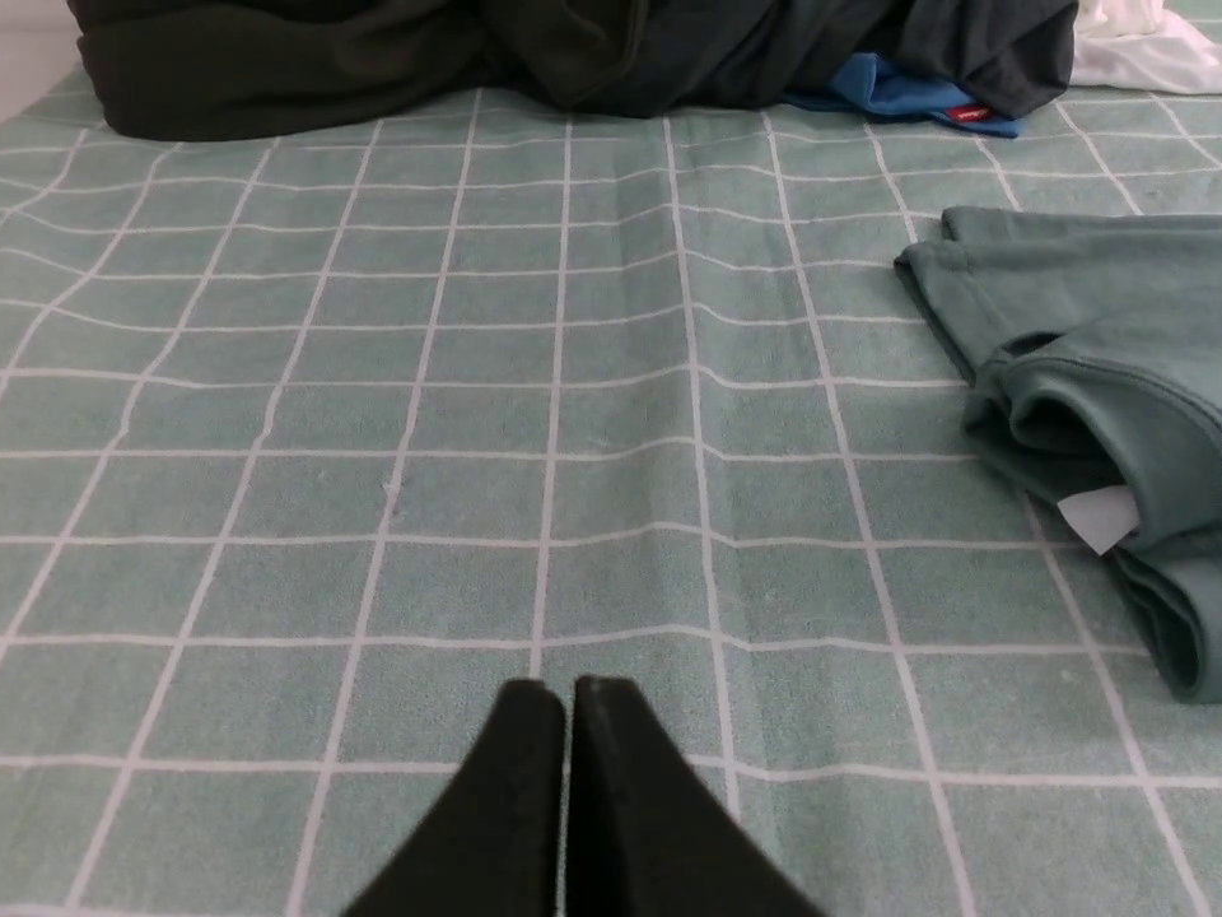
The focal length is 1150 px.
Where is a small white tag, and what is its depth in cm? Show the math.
Pixel: (1101, 511)
Endpoints: (1075, 532), (1131, 494)
Size in pixels = √((1131 − 1075)² + (532 − 494)²) = 68 px
True size ≈ 1.7 cm
Distance from the camera = focal length × true size ÷ size in pixels = 1150 × 1.7 ÷ 68 = 28.8 cm
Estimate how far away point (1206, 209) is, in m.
0.471
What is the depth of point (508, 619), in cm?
30.7
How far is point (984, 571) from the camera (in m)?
0.314
